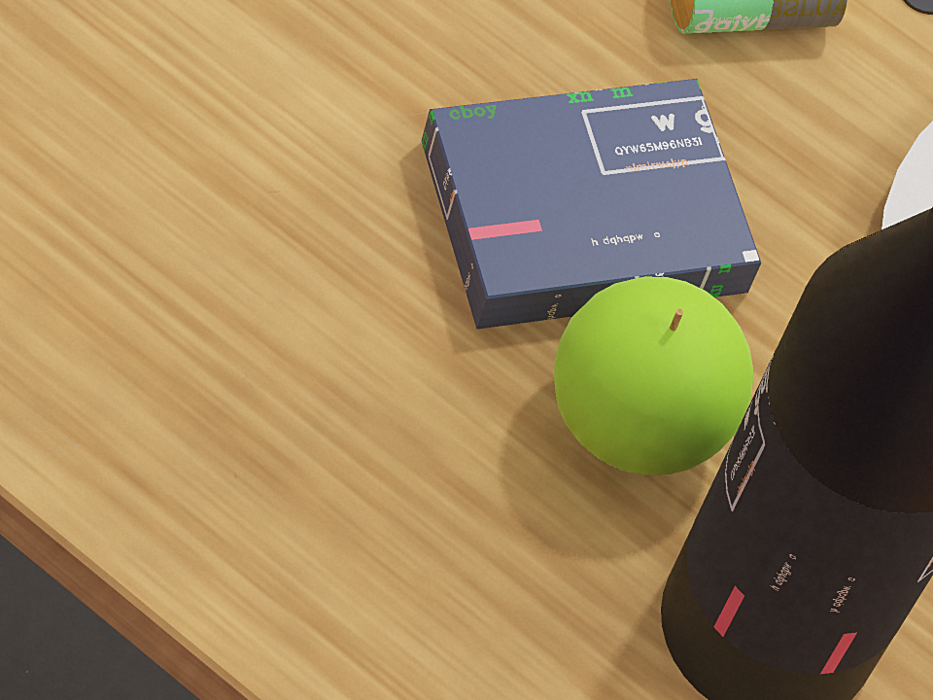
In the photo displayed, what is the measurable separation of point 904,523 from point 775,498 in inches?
1.64

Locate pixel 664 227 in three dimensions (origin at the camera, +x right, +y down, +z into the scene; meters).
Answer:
(0.071, -0.044, 1.142)

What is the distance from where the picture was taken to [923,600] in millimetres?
1105

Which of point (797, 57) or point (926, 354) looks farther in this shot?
point (797, 57)

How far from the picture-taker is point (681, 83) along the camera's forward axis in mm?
1178

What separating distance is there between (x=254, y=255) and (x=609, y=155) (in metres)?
0.134

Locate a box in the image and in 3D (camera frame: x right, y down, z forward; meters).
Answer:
(586, 198), at (0.043, -0.054, 1.143)

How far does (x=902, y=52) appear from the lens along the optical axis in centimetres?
123.1

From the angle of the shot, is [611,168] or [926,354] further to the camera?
[611,168]

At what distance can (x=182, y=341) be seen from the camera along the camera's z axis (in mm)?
1110

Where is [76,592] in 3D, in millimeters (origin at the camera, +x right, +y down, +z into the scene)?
(-132, 82, 1081)

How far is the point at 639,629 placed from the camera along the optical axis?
1.080 meters

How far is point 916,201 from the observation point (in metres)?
1.175

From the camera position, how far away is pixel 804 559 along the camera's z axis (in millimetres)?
978

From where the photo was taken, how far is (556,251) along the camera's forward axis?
112.9 cm

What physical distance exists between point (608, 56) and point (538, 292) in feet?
0.421

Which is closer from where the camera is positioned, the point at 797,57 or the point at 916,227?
the point at 916,227

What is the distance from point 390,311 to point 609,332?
0.096 m
